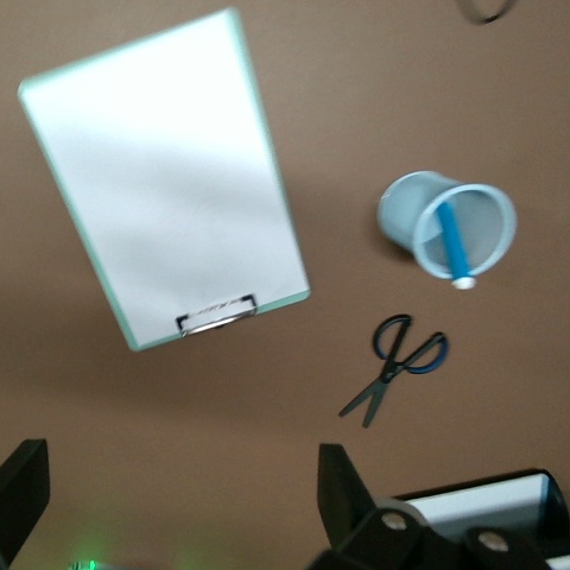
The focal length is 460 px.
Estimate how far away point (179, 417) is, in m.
0.59
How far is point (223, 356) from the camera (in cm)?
56.0
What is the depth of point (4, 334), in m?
0.54
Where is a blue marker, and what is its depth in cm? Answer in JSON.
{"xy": [454, 244], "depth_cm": 43.2}
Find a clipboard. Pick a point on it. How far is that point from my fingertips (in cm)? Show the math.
Where the fingertips would meet: pixel (187, 454), depth ~ 16.4 cm
Clipboard: pixel (150, 127), depth ~ 46.3 cm
Forward = object depth - fingertip depth = 46.3 - 16.4 = 29.9 cm
Right of the fingertips ~ -5.8 cm
Down from the fingertips ~ -22.1 cm
Total distance = sqrt(forward**2 + right**2 + down**2) = sqrt(29.9**2 + (-5.8)**2 + (-22.1)**2) = 37.6 cm
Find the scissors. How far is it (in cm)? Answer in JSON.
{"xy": [374, 391], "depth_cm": 58.2}
